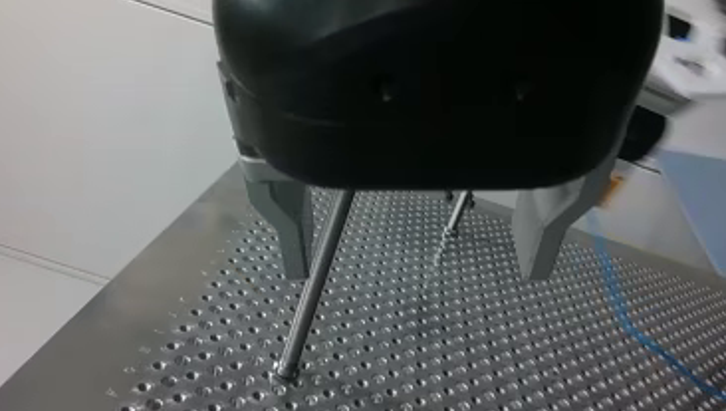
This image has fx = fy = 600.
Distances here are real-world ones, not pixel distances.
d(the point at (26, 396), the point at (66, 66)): 1.16 m
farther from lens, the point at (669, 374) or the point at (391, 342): the point at (669, 374)
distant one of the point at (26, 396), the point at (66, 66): the point at (66, 66)
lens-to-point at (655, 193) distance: 1.24 m
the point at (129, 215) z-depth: 1.41 m
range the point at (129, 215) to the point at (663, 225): 1.18 m
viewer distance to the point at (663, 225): 1.26 m
